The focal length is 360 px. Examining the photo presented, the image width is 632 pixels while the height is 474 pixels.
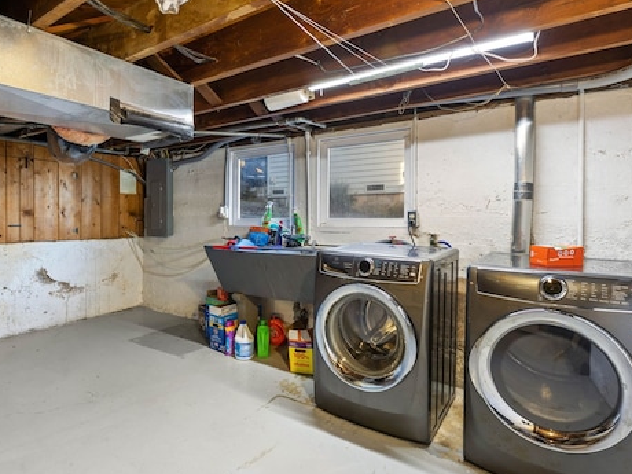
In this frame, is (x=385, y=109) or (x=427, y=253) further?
(x=385, y=109)

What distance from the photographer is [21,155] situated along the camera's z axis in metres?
3.26

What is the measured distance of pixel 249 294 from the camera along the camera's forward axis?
3.02 meters

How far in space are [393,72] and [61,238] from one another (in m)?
3.69

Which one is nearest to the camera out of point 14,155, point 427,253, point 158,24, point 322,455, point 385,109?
point 158,24

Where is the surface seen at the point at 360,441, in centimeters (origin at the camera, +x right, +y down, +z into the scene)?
(22, 109, 200)

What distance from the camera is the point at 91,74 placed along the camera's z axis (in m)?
1.65

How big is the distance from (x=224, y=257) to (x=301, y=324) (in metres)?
0.86

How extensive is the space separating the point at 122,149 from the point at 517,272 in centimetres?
407

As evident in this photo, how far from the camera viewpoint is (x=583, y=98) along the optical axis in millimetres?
2297

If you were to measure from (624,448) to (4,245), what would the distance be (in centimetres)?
457

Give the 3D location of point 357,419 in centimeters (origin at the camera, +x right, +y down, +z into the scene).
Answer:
(22, 104, 214)

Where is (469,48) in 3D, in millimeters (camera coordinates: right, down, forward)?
(679, -854, 1685)

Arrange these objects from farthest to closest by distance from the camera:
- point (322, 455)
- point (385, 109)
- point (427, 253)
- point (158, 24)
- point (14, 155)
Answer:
point (14, 155) → point (385, 109) → point (427, 253) → point (322, 455) → point (158, 24)

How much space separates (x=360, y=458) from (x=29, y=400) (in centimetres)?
207

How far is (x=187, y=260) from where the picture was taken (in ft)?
13.1

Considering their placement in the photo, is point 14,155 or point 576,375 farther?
point 14,155

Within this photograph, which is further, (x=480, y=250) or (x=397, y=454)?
(x=480, y=250)

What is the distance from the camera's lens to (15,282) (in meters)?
3.27

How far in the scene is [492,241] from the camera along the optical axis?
8.48 feet

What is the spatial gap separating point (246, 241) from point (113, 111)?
1.51m

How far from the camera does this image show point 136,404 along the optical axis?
7.16 feet

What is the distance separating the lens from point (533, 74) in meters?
2.24
